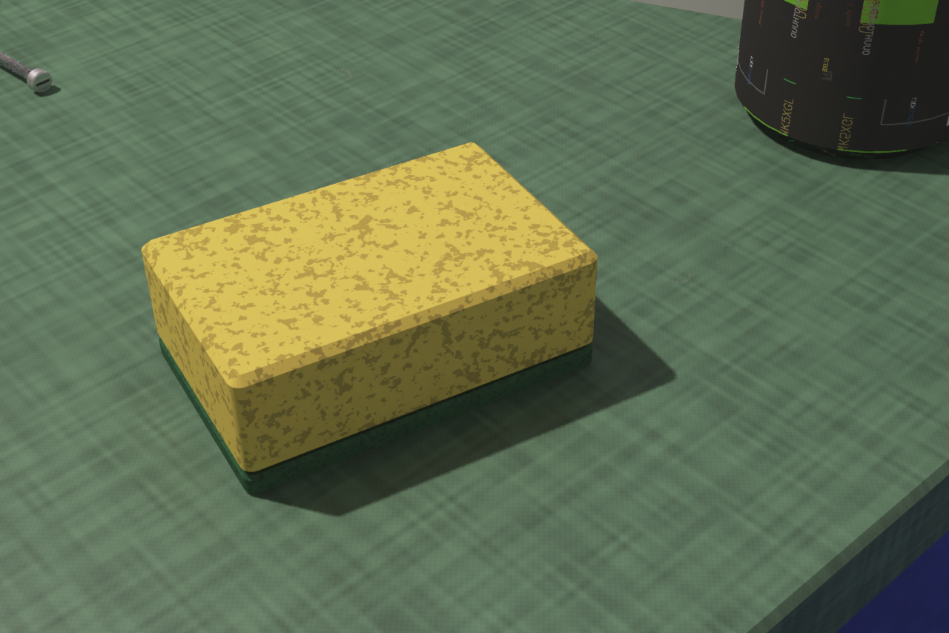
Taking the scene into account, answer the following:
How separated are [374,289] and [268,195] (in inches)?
4.20

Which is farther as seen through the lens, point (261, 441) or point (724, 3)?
point (724, 3)

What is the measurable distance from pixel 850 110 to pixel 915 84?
0.064 ft

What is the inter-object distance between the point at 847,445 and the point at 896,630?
1.21 meters

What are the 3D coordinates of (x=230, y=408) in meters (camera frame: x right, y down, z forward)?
(-0.053, 0.020, 0.305)

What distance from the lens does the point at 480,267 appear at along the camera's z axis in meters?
0.33

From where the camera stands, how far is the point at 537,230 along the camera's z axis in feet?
1.12

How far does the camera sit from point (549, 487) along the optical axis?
322 millimetres

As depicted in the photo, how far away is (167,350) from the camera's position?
0.35 metres

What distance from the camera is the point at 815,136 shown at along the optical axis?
1.390 ft

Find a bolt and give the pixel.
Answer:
[32, 76]

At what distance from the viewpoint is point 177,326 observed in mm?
329

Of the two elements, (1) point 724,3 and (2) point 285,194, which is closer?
(2) point 285,194

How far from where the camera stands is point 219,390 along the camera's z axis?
0.31 meters

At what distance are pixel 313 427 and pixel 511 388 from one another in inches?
2.10

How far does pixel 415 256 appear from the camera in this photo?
33.3cm

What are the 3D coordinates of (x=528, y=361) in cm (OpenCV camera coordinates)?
(1.3, 1.1, 34.1)

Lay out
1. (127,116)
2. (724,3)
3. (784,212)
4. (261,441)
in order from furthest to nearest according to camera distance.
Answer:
(724,3) > (127,116) > (784,212) > (261,441)
